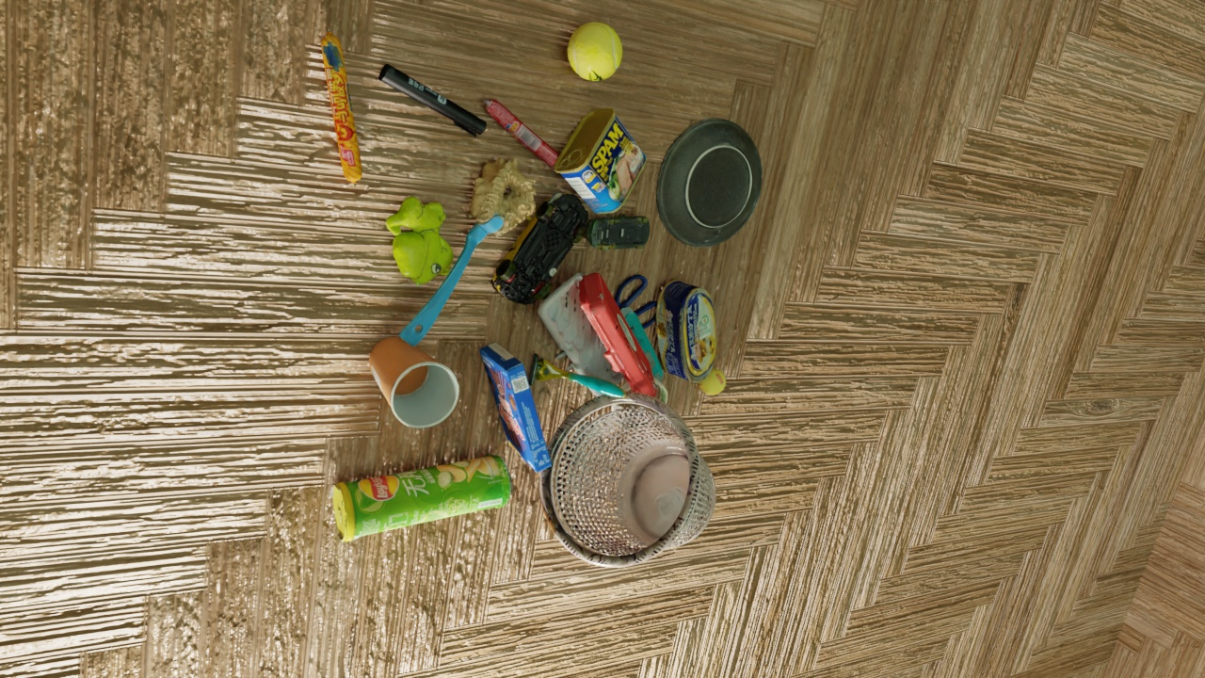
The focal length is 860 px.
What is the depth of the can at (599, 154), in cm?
106.3
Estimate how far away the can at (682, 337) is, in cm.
122.7
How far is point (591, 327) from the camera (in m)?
1.089
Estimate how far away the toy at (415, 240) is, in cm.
100.1
